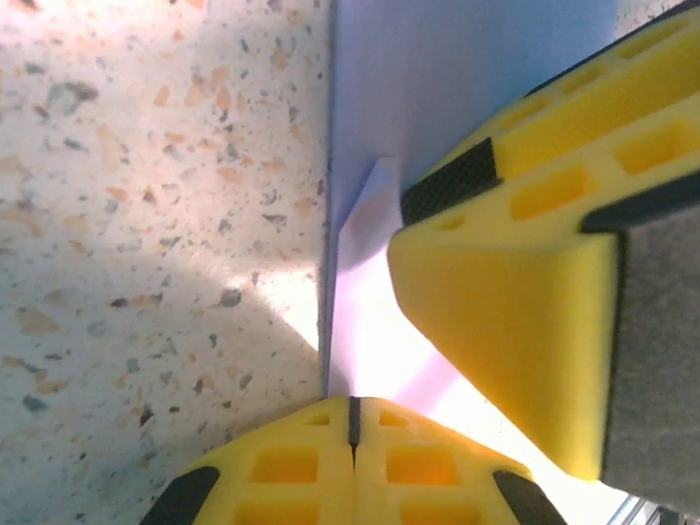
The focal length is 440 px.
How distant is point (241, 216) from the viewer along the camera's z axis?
0.072 metres

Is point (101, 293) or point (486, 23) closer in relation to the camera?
point (101, 293)

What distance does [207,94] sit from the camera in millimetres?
65

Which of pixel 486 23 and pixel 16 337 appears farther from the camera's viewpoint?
pixel 486 23

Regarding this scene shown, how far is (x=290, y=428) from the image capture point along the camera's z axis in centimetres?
7.5

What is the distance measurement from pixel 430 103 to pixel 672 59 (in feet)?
0.136

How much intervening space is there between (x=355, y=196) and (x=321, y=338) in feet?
0.095

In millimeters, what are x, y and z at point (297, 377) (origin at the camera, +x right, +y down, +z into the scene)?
(-10, 23, 85)

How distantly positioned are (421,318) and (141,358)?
0.045 m

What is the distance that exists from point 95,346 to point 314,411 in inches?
1.54

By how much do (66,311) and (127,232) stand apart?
0.014 metres

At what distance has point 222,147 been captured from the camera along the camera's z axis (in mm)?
68

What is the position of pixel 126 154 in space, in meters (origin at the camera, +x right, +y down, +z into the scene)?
(-0.031, -0.015, 0.061)

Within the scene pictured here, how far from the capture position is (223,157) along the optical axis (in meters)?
0.069

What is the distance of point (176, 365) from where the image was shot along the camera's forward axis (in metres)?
0.071

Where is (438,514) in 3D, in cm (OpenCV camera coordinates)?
(1.2, 3.4, 5.7)

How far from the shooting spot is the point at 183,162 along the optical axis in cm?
6.5

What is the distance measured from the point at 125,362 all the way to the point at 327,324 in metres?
0.037

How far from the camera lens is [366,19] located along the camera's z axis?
7.9 centimetres

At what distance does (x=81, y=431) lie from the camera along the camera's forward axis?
6.4 centimetres

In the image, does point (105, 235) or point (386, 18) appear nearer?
point (105, 235)
